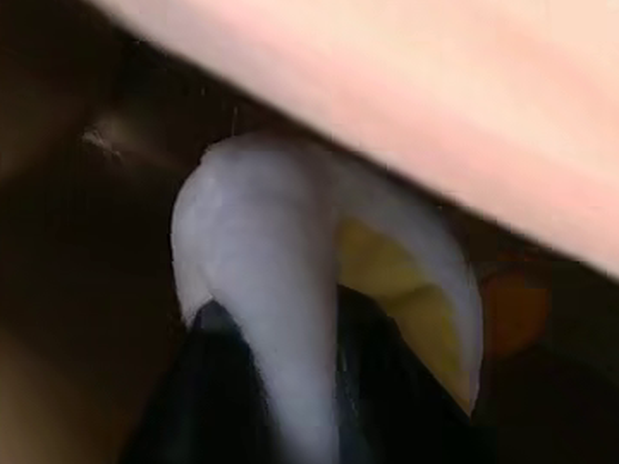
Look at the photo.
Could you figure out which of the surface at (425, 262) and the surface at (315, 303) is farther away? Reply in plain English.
Between the surface at (425, 262) and the surface at (315, 303), the greater distance from the camera belongs to the surface at (425, 262).
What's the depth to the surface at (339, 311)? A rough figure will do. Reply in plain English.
Relative to the camera, the surface at (339, 311) sits at a depth of 78 millimetres.
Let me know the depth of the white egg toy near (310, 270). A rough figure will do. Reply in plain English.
The depth of the white egg toy near (310, 270) is 80 millimetres.
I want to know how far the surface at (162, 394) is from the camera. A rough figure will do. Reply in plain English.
By my estimate, the surface at (162, 394) is 67 millimetres from the camera.
